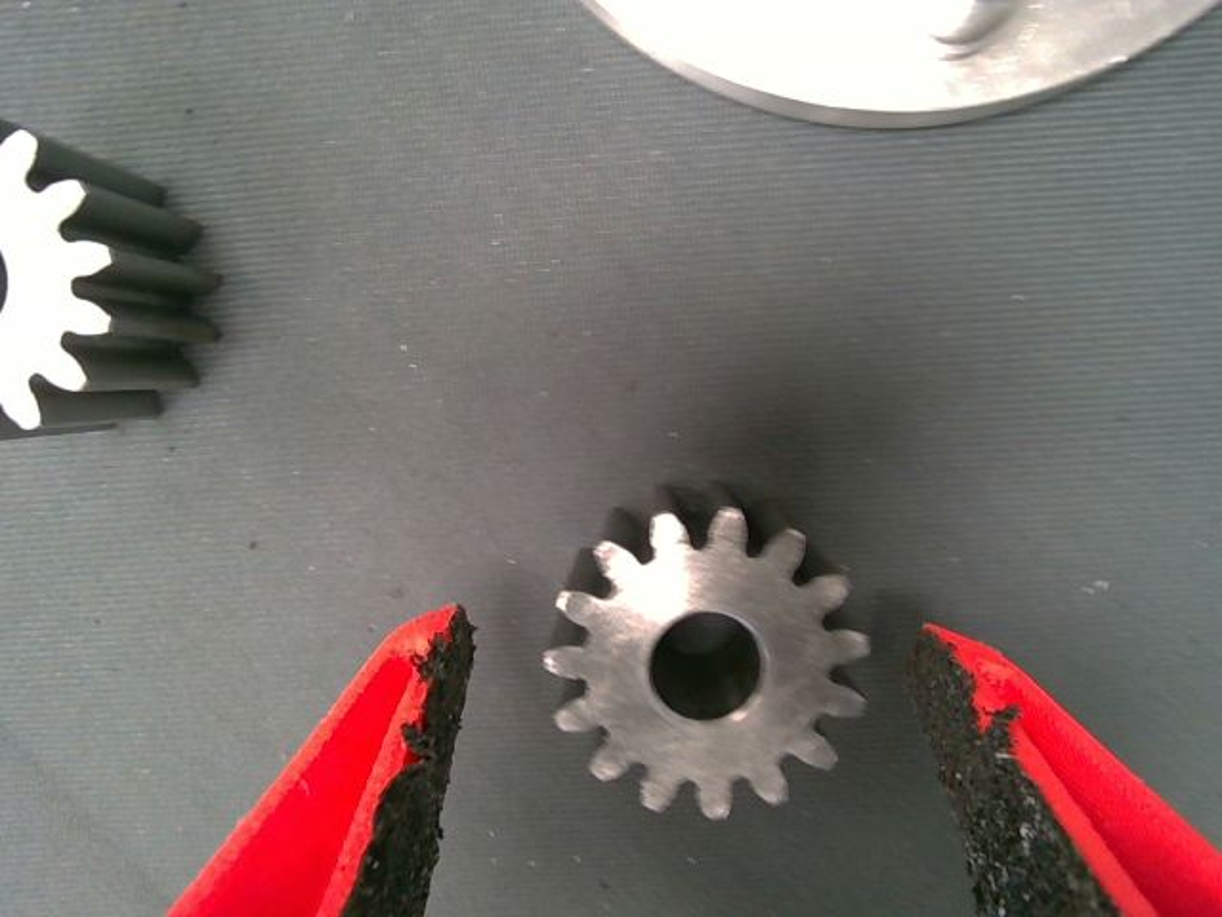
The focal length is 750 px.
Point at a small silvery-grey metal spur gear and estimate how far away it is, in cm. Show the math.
Pixel: (673, 707)
Edges: (670, 513), (736, 778)
Apparent size = sqrt((736 - 670)**2 + (778 - 513)**2) = 273 px
Actual size ~ 3.6 cm
Depth = focal length * actual size / apparent size = 750 * 3.6 / 273 = 9.9 cm
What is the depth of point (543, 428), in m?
0.115
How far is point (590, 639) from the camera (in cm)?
9.6
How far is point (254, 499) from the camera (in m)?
0.118
